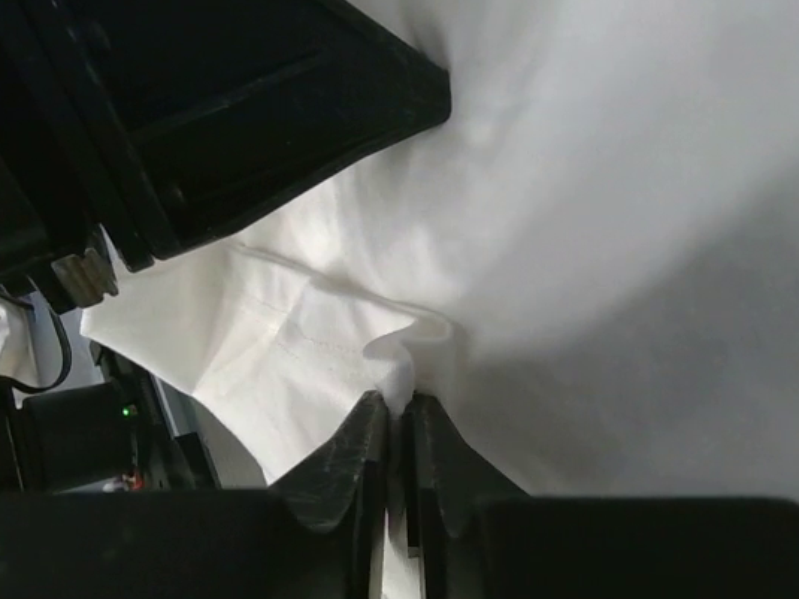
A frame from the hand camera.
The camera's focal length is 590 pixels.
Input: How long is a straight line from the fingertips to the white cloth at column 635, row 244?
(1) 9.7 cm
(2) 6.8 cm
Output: 2
